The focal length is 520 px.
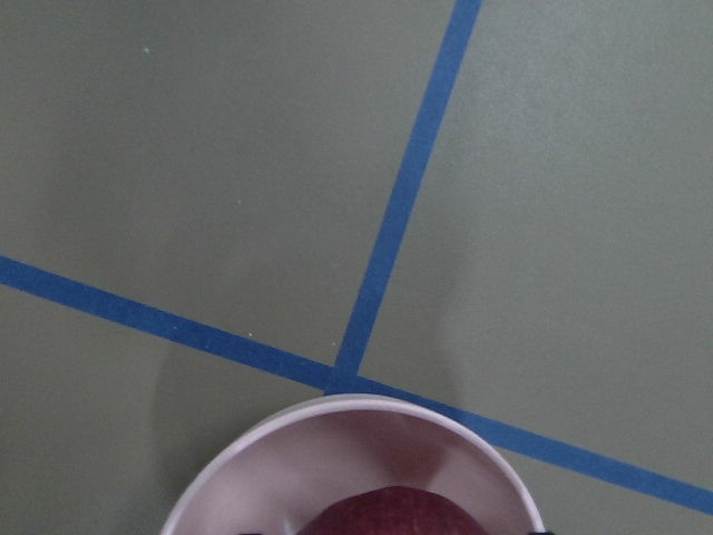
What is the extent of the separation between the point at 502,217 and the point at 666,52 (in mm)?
98

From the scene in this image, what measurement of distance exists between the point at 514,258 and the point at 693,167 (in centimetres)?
8.7

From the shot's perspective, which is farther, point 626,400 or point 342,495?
point 626,400

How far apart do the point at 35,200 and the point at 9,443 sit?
91 mm

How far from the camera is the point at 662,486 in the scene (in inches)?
8.69

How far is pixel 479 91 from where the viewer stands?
0.206 metres

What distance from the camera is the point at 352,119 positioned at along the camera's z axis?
7.93 inches

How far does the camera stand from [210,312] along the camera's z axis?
19.9 cm

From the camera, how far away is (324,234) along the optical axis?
202 mm

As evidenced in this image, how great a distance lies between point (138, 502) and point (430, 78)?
0.199 metres

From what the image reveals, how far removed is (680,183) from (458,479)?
0.501ft

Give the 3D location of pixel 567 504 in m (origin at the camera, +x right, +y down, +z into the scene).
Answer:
(0.089, 0.098, 0.217)

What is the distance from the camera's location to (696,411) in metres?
0.221

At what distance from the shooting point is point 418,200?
0.674 feet

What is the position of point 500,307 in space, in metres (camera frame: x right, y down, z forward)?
(0.059, 0.015, 0.210)

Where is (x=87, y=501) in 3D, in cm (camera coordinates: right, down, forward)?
(-10.2, 8.8, 19.5)

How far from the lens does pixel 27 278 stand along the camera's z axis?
0.191 m

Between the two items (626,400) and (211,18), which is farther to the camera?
(626,400)

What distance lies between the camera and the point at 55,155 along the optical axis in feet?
0.626

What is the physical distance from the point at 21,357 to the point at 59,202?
0.194ft

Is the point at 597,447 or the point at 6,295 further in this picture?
the point at 597,447
